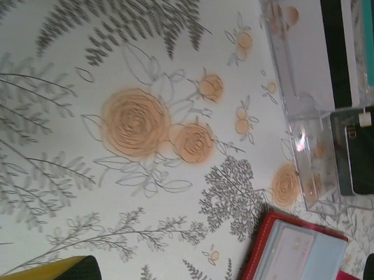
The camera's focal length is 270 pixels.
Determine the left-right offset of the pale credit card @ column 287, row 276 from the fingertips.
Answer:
0.055 metres right
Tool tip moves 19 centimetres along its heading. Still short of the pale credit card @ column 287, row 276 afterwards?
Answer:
no
